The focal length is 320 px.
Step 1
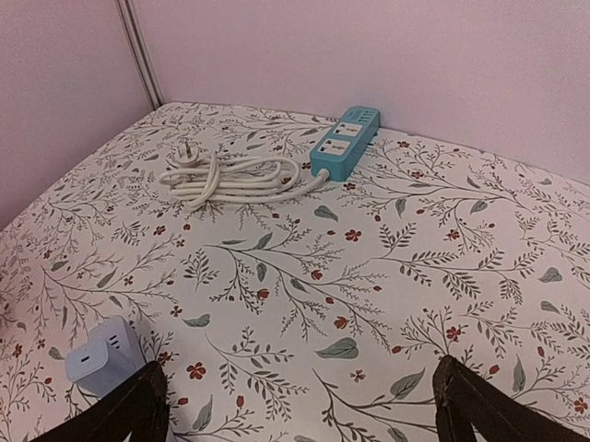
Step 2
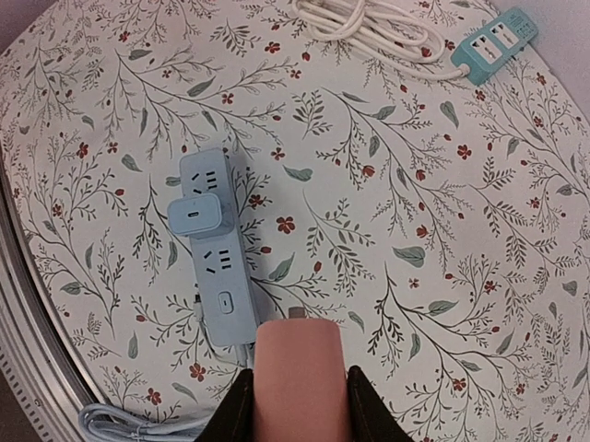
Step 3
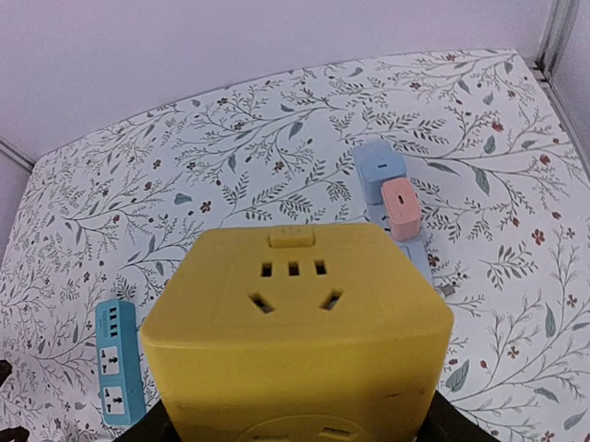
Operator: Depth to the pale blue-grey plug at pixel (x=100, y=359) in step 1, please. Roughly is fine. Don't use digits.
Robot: eighteen centimetres
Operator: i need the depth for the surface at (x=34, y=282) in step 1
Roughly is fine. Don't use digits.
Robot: thirty-three centimetres
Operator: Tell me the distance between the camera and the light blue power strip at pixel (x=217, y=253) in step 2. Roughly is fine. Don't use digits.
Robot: twenty-six centimetres
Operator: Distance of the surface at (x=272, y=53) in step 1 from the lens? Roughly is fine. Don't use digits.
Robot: forty-nine centimetres
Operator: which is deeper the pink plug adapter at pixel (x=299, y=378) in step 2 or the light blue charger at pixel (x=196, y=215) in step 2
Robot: the light blue charger
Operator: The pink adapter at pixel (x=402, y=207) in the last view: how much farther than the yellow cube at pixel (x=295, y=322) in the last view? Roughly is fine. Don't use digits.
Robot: twenty centimetres
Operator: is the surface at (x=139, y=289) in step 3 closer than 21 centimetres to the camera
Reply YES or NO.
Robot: NO
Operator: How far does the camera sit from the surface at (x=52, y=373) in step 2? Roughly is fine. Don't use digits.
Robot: twenty-seven centimetres
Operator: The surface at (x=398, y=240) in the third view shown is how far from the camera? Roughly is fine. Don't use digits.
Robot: twenty-eight centimetres
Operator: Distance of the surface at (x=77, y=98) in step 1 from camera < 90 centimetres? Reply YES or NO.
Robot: YES
